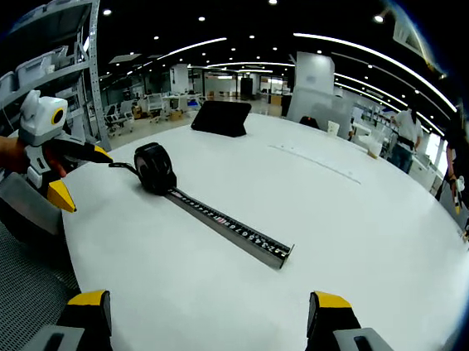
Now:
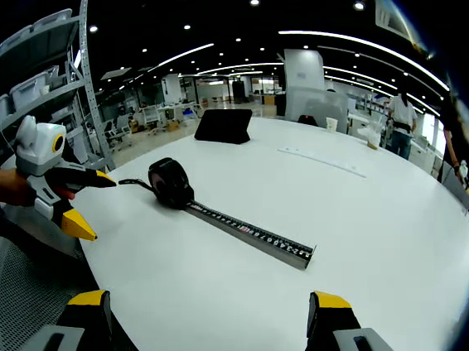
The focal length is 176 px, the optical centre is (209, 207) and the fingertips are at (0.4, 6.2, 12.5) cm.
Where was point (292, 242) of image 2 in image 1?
[269, 238]
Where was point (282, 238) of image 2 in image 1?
[259, 233]
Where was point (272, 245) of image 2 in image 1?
[247, 239]
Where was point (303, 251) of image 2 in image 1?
[279, 249]
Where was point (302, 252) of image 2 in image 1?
[278, 251]
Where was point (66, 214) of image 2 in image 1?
[52, 185]
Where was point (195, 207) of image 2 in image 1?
[176, 194]
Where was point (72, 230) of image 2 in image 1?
[55, 200]
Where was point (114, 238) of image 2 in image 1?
[93, 217]
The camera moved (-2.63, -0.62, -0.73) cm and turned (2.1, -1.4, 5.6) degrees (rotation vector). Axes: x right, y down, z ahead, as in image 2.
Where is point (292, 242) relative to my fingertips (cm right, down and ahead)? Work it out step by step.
In image 1: (269, 238)
Lens distortion: too large to triangulate
Depth by eye: about 21.3 cm
Right of the camera: about 11.1 cm
Down from the camera: about 4.7 cm
From the fingertips = (right, down, depth) - fingertips = (11.1, 4.7, 21.3) - (0.4, 6.2, 12.5) = (10.7, -1.5, 8.8) cm
Between the fingers? no
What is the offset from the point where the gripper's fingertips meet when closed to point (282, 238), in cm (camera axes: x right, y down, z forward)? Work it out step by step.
In image 1: (259, 233)
Lens distortion: too large to triangulate
Depth by eye: about 22.2 cm
Right of the camera: about 9.9 cm
Down from the camera: about 4.2 cm
From the fingertips = (right, down, depth) - fingertips = (9.9, 4.2, 22.2) - (0.4, 6.2, 12.5) = (9.5, -2.0, 9.7) cm
Between the fingers? no
